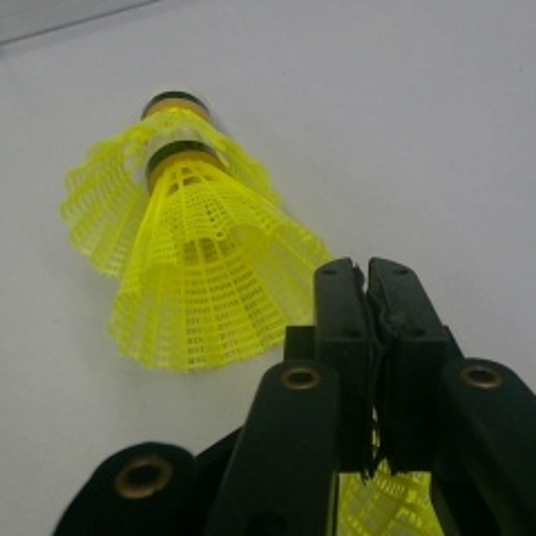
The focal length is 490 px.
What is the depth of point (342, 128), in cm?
21.6
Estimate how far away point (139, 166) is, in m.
0.163
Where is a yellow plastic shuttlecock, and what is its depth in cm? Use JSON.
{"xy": [182, 228], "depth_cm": 12.4}
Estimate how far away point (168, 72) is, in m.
0.223
